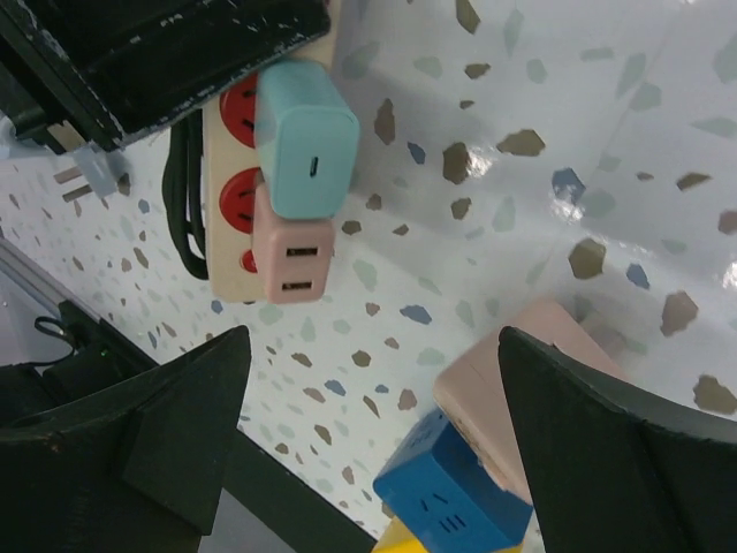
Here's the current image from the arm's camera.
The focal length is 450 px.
I'm checking: pixel <575, 285> further than 40 centimeters from the camera? Reply YES or NO.
=> NO
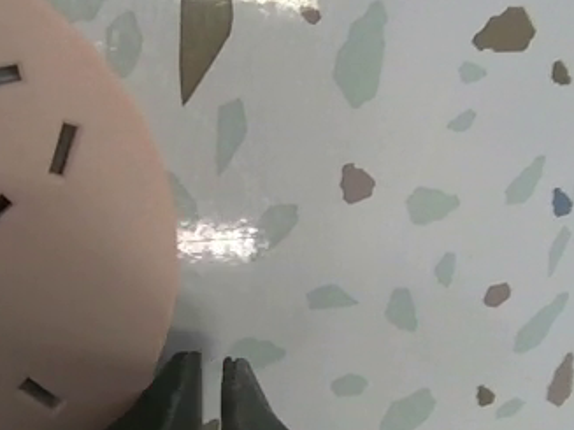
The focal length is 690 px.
I'm checking: pixel <555, 309> further than 30 centimeters from the camera? Reply YES or NO.
=> NO
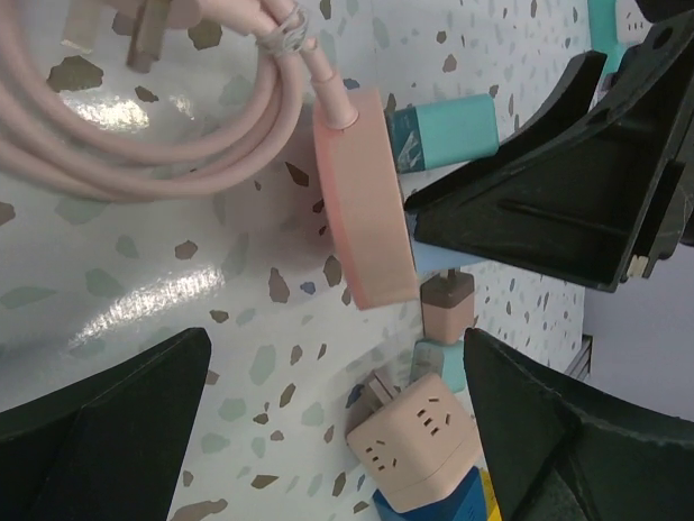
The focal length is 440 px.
I'm checking: pixel <140, 254> further than 27 centimeters from the camera? Reply YES or NO.
=> NO
